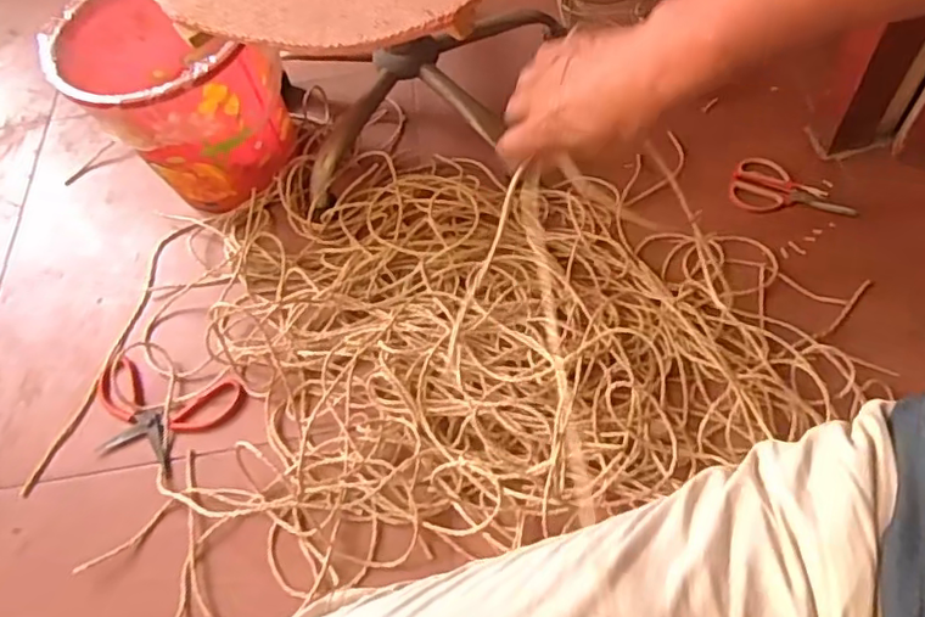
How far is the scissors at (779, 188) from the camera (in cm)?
97.3
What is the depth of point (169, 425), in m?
0.823
